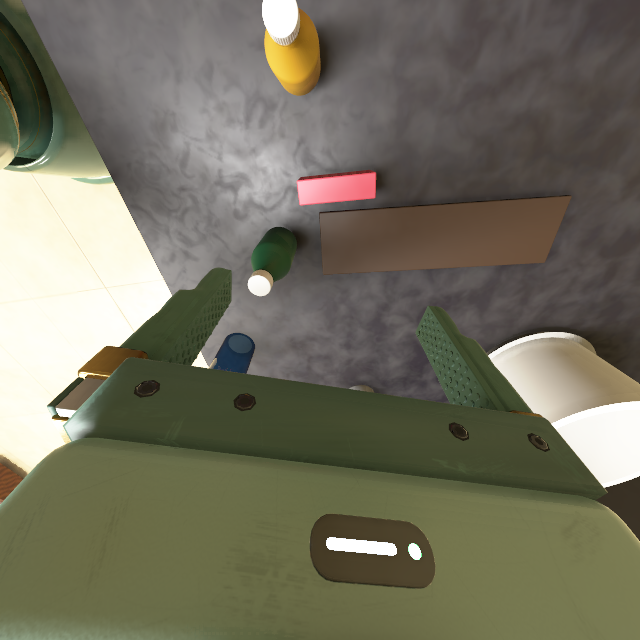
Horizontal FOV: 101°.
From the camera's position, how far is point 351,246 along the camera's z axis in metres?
0.418

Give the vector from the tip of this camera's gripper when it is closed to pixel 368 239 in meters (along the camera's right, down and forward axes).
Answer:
(0.070, -0.116, 0.259)

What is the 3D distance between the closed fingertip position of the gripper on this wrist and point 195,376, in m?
0.100

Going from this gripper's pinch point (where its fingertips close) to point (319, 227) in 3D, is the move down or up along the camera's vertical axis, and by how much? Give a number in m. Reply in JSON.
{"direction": "up", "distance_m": 0.134}

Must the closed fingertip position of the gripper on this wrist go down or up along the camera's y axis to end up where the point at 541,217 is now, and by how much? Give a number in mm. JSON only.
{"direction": "up", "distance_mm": 141}

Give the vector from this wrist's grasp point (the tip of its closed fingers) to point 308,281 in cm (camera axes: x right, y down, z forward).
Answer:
(-2.6, -5.7, 30.9)

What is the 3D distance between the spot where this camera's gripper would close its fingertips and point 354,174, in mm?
248

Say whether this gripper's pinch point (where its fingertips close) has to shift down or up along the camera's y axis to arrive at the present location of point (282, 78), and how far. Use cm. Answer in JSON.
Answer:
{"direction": "up", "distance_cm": 22.7}

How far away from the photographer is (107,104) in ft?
1.099

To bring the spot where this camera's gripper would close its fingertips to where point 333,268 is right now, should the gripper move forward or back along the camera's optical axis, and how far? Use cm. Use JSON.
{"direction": "forward", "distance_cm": 28.7}

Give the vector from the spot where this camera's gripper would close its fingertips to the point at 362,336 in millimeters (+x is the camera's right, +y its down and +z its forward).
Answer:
(79, 42, 371)

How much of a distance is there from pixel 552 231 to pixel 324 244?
1.134ft

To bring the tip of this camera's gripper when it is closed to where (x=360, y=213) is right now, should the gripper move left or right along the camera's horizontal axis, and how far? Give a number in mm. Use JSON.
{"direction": "right", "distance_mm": 55}

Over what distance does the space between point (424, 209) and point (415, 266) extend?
0.088m

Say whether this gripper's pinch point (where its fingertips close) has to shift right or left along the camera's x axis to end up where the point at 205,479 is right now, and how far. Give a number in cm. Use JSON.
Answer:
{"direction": "left", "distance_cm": 2.4}

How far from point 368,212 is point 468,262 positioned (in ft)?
0.609

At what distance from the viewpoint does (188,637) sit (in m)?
0.030

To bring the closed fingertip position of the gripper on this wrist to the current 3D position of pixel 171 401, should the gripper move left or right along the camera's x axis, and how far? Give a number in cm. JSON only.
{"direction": "left", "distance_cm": 3.6}

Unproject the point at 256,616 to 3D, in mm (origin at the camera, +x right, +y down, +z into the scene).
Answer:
(-8, 36, 32)

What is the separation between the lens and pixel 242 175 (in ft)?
1.229
